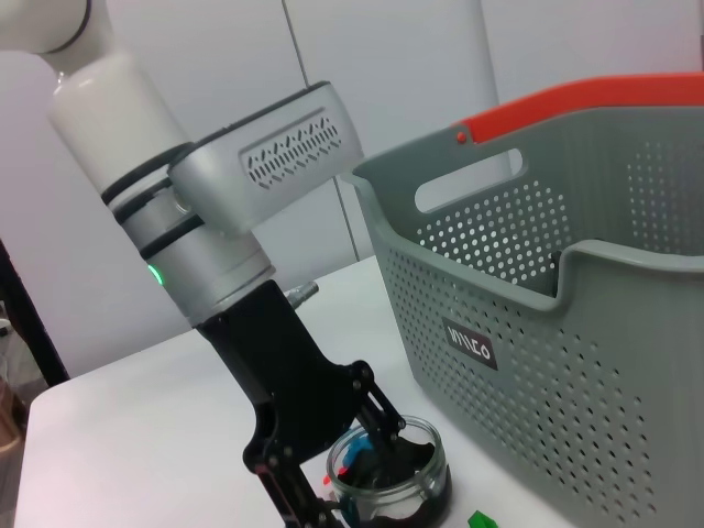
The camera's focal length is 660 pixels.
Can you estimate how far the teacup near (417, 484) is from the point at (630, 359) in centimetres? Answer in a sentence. In the real scene, the point at (630, 359) and the teacup near (417, 484) are separated by 16.2 cm, point to point.
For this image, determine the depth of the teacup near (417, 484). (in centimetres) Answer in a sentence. Relative to the camera, the teacup near (417, 484) sits at a depth of 39.5 cm.
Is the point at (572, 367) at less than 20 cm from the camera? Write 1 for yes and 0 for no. 0
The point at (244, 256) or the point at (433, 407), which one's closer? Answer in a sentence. Of the point at (433, 407) and the point at (244, 256), nearest the camera position is the point at (244, 256).
